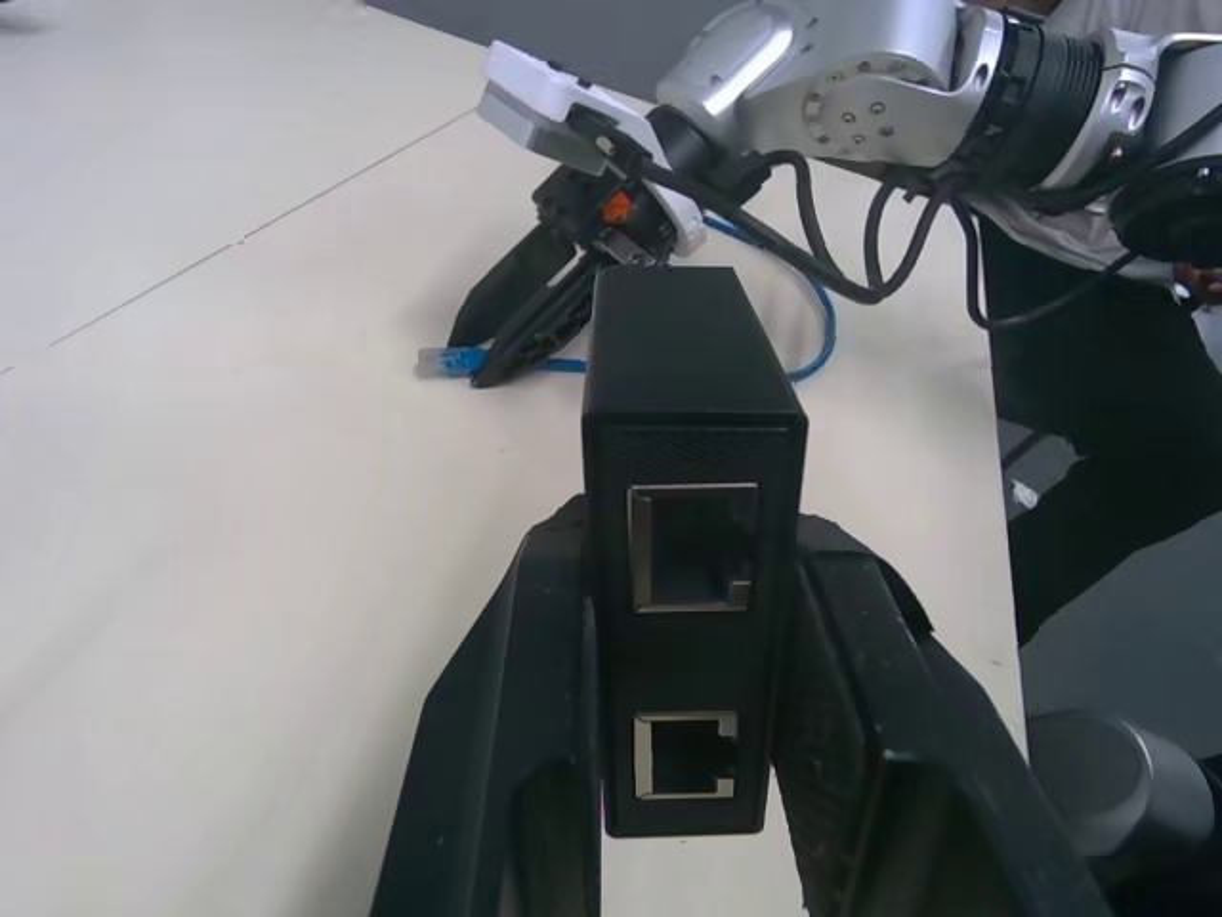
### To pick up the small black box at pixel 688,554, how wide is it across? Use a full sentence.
In reality, the small black box at pixel 688,554 is 20 millimetres wide.

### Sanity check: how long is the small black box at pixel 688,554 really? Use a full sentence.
The length of the small black box at pixel 688,554 is about 74 millimetres.

